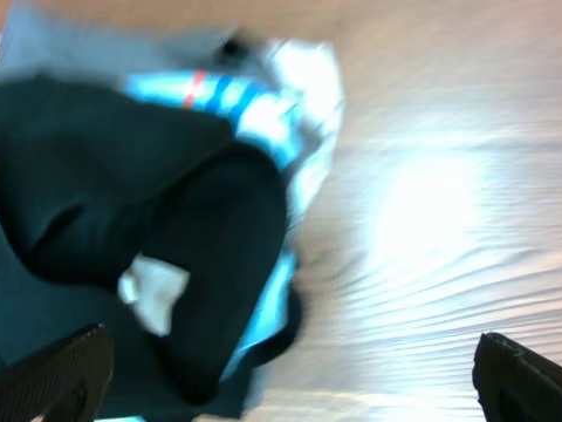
please estimate depth for point (479, 189)
In mm, please. Number only. -> 315
Not the pixel distance, the real one: how far is point (281, 342) from point (287, 218) in mm? Number only. -> 106
Is it point (287, 218) or point (514, 151) that's farther from the camera? -> point (514, 151)
